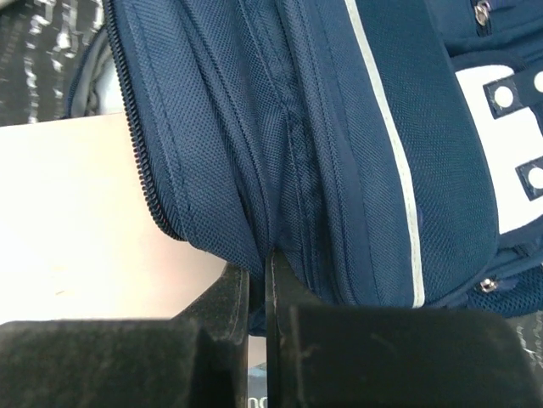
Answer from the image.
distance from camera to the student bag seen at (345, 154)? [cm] It's roughly 13.8 cm from the lens.
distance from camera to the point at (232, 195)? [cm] It's roughly 11.2 cm from the lens.
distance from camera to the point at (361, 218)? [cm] It's roughly 14.0 cm from the lens.
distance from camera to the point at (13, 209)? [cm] It's roughly 20.7 cm from the lens.
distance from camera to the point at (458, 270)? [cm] It's roughly 16.5 cm from the lens.
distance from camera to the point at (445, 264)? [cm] It's roughly 16.3 cm from the lens.
